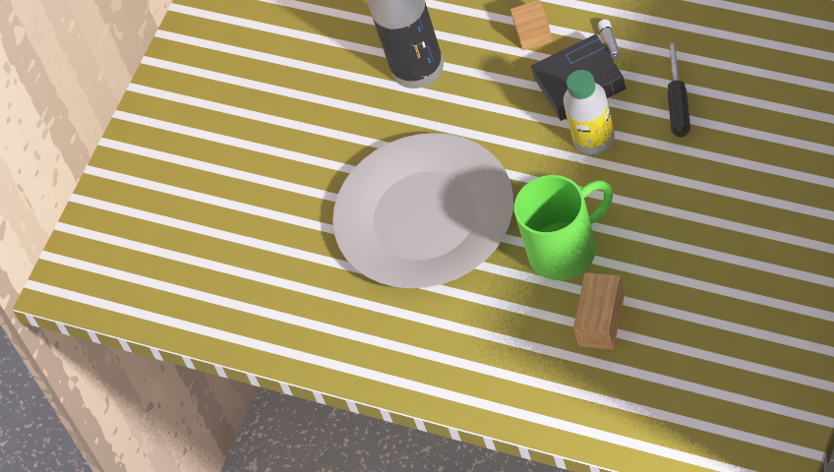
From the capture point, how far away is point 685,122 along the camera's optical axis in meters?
3.018

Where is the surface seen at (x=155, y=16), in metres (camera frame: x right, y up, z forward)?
(-0.312, 0.263, 3.244)

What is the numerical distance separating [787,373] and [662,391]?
0.132 metres

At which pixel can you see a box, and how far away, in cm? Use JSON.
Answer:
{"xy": [572, 61], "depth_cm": 308.1}

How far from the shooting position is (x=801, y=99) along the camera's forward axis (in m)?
3.026

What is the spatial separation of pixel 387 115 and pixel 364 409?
37.6cm

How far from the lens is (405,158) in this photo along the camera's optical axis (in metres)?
3.073

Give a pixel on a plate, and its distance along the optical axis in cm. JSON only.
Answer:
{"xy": [423, 210], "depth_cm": 303.9}

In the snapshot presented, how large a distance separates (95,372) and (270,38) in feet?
1.524

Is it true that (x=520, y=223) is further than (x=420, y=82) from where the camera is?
No

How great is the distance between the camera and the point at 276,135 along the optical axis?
123.56 inches

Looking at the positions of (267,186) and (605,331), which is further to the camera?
(267,186)

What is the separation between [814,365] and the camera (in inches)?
112.04

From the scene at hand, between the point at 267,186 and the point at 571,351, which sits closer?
the point at 571,351

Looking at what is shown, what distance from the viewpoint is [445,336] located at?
2950mm

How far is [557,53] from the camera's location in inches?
121.69

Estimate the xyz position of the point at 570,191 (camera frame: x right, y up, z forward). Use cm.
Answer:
(16.6, 4.8, 293.0)

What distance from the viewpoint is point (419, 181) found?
3061mm

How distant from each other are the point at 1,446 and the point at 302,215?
3.037 ft
